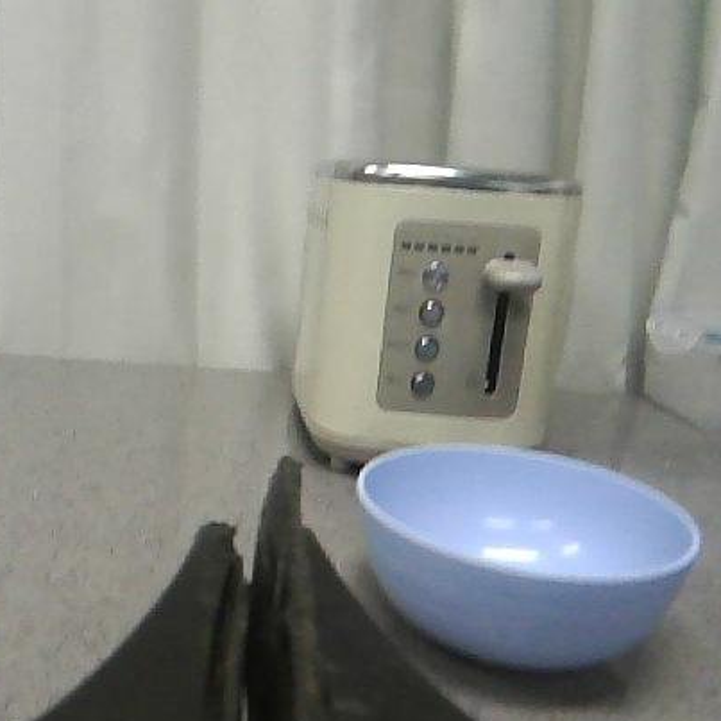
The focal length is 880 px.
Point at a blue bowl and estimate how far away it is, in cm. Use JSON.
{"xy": [530, 551], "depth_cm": 41.0}
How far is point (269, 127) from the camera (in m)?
0.744
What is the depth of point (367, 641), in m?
0.089
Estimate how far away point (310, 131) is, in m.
0.747
